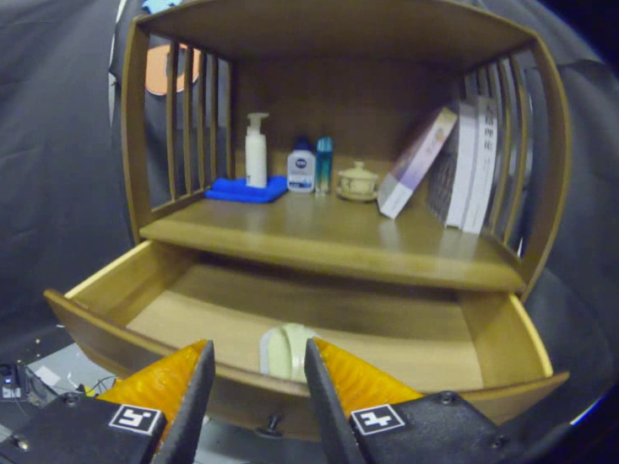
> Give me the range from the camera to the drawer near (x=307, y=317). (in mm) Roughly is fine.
365
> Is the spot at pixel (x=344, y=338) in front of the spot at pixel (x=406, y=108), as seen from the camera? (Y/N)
Y.
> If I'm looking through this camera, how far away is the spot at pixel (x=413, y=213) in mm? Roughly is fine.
501
